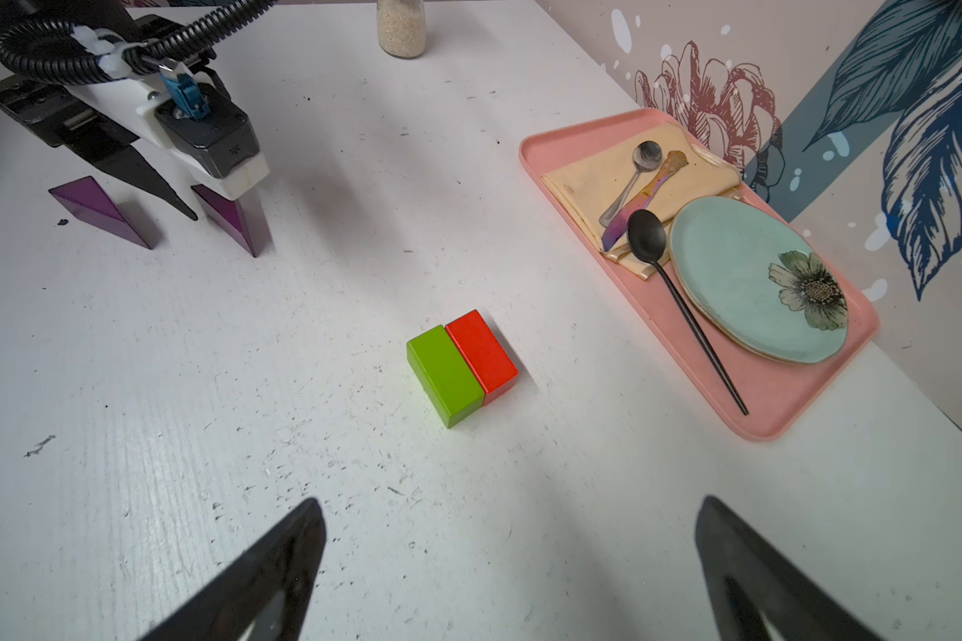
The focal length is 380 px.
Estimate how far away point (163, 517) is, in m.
0.22
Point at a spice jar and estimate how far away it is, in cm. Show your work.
Pixel: (401, 6)
Opposite edges: (377, 14), (424, 14)
Size in the image = 424 − 377 = 47 px
Physical size ≈ 5.8 cm
Depth = focal length × physical size ÷ size in the image = 380 × 5.8 ÷ 47 = 46.9 cm
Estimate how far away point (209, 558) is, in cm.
21.3
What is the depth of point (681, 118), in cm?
55.1
